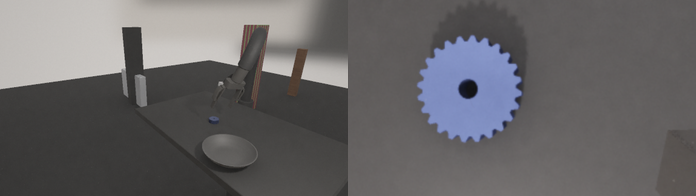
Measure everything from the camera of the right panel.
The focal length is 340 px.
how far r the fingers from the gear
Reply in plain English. I'd put it at 73 mm.
